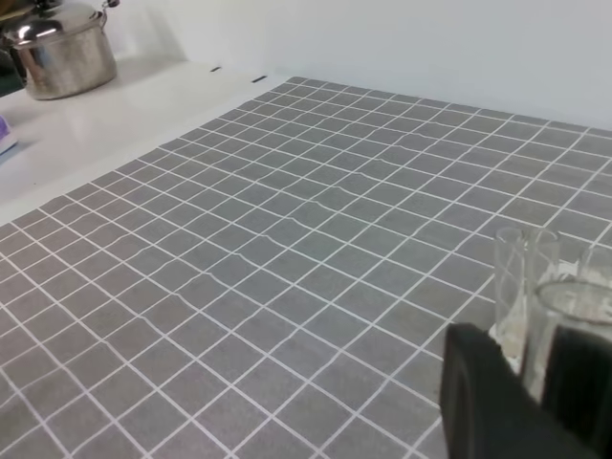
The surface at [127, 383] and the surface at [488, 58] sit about 581 mm from each other.
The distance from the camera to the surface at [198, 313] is 518 mm.
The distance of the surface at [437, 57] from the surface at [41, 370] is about 618 mm.
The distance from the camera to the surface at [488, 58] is 740 mm.
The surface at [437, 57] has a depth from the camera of 791 mm.
